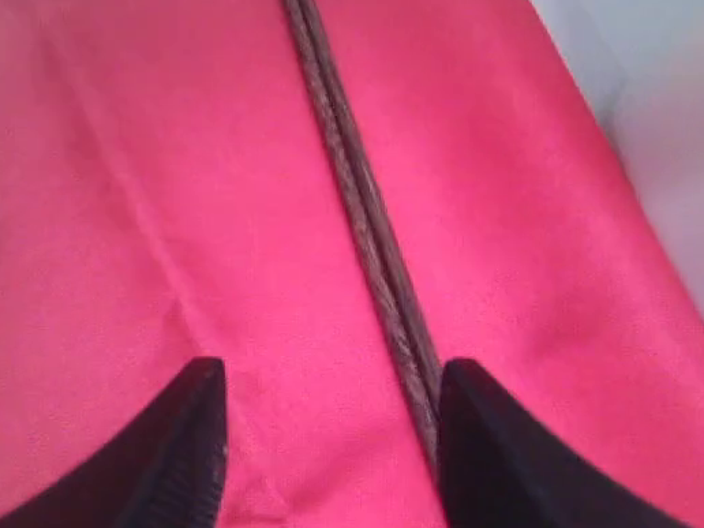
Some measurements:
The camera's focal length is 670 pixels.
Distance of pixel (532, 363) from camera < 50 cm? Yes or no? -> yes
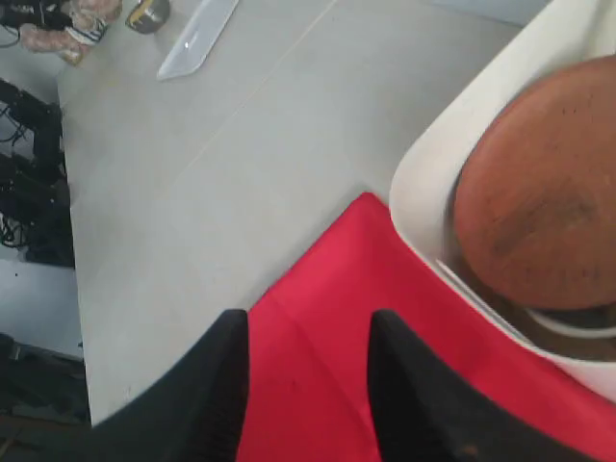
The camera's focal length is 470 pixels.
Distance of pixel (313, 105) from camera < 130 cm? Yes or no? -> yes
